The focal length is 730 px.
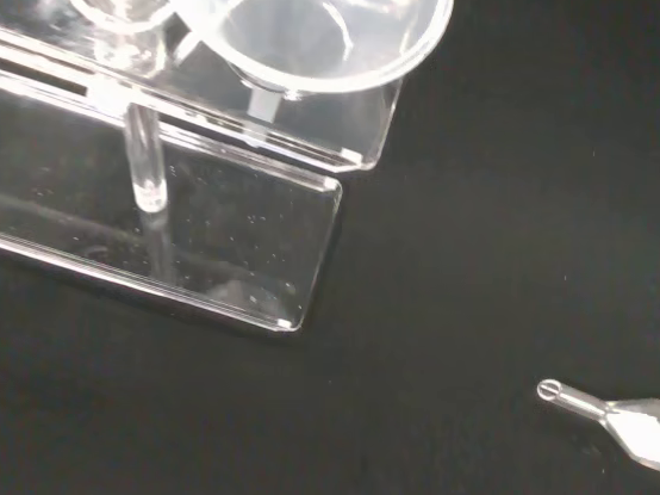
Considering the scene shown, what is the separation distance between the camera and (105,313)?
0.384 m

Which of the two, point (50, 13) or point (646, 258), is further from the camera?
point (646, 258)

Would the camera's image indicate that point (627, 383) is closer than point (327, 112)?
No

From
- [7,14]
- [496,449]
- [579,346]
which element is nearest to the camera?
[7,14]

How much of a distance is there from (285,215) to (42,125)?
14.5 cm

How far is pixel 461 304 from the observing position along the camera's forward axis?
0.417m

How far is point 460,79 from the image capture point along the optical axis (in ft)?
1.566

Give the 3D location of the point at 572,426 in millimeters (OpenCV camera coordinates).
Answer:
(133, 98, 401)

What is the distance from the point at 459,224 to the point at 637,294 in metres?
0.115

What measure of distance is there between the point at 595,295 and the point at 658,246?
58mm

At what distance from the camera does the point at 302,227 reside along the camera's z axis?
1.370ft

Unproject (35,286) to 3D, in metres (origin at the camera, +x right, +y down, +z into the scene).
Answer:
(-0.152, 0.020, 0.383)

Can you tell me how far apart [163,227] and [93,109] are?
0.084 metres

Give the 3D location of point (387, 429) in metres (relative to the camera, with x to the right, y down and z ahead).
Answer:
(0.030, 0.096, 0.384)

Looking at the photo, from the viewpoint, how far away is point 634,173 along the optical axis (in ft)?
1.546

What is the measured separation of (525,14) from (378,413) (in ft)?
0.983

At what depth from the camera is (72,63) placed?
23.8 cm

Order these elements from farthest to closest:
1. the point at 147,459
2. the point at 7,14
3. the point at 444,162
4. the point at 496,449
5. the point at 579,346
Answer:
the point at 444,162
the point at 579,346
the point at 496,449
the point at 147,459
the point at 7,14

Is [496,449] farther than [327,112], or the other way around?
[496,449]

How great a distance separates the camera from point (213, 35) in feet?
0.705

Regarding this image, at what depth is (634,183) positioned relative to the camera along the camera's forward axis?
468 millimetres

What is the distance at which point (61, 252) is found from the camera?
1.282ft

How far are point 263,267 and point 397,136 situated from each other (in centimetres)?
12.3
